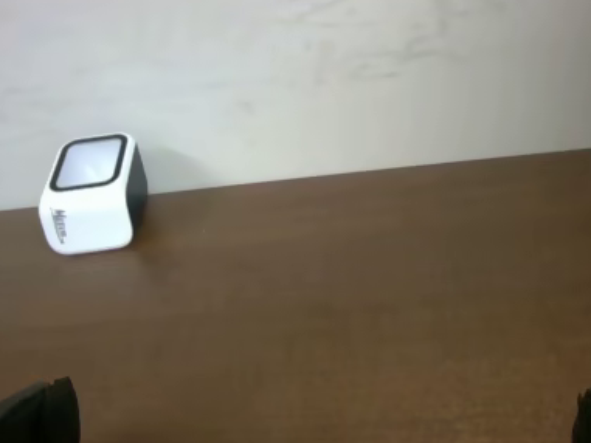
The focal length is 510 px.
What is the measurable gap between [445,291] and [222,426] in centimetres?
19.9

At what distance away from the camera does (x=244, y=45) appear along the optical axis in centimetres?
56.3

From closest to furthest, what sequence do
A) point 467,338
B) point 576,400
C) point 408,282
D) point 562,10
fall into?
point 576,400 → point 467,338 → point 408,282 → point 562,10

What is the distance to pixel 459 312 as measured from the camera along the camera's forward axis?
373mm

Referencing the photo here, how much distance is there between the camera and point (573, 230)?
452 mm

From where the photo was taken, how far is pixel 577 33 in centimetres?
54.3

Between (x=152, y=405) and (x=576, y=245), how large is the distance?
0.367 m

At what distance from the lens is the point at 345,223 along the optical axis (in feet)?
1.698

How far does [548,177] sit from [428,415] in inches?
14.47

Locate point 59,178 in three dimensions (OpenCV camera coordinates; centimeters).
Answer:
(-24.6, -4.5, 53.5)

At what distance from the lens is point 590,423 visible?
86 millimetres

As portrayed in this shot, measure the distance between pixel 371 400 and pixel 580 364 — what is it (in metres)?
0.136

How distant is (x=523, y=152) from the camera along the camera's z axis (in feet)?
2.009

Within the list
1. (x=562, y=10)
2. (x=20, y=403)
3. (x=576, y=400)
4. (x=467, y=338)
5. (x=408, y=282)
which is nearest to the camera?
(x=20, y=403)

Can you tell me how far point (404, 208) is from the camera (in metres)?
0.532

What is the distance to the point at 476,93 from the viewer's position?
1.900ft

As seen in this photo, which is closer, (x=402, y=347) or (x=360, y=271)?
(x=402, y=347)

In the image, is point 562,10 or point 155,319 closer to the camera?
point 155,319

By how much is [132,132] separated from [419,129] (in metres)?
0.346

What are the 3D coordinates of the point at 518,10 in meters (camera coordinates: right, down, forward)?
(0.241, -0.227, 0.534)

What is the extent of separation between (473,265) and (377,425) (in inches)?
7.31

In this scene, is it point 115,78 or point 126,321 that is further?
point 115,78

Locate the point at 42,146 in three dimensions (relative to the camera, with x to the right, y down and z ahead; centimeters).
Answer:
(-31.0, -9.2, 62.9)
